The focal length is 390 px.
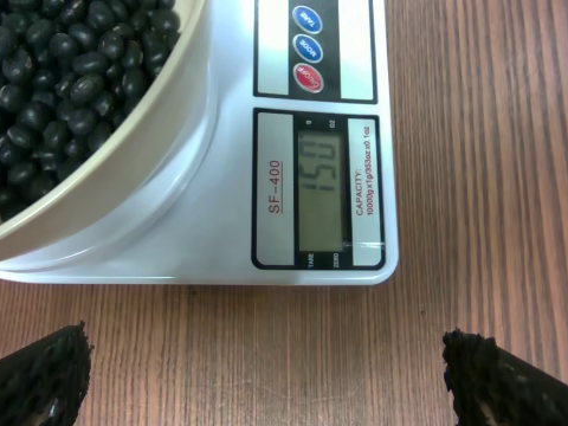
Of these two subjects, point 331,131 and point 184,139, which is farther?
point 331,131

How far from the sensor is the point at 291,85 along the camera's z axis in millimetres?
167

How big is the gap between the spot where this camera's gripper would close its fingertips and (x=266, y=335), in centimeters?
7.7

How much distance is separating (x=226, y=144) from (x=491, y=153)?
0.420ft

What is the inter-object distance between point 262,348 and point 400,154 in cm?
11.1

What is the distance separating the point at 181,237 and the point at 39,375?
80 mm

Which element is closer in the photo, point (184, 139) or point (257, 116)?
point (184, 139)

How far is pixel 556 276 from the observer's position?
17.8 centimetres

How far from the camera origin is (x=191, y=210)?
153 mm

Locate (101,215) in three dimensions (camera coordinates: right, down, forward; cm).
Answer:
(-4.5, 0.1, 9.3)

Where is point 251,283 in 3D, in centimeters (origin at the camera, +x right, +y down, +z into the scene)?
(-1.3, 2.8, 15.1)

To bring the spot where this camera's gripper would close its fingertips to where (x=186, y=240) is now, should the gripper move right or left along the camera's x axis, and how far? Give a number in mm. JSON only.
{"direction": "left", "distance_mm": 36}

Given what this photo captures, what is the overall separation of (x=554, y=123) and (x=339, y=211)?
0.405 ft

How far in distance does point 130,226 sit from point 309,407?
0.11 m

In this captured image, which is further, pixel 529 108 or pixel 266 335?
pixel 529 108

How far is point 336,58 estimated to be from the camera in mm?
173

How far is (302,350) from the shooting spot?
0.552 ft

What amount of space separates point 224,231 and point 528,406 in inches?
4.37

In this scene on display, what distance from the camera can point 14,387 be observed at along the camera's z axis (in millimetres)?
68

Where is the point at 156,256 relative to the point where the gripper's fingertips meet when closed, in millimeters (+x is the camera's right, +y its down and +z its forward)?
(-47, -17, 54)

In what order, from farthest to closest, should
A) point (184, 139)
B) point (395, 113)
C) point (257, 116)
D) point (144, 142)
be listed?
1. point (395, 113)
2. point (257, 116)
3. point (184, 139)
4. point (144, 142)

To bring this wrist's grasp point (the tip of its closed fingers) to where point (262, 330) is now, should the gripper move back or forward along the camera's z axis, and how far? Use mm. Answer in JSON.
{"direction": "forward", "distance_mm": 74}

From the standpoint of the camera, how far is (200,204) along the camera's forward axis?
0.504ft

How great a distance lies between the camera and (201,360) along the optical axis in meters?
0.17

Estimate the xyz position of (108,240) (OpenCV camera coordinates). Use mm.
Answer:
(-64, 10, 138)

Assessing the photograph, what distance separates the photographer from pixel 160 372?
165 millimetres

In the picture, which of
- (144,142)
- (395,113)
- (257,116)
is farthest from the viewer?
(395,113)
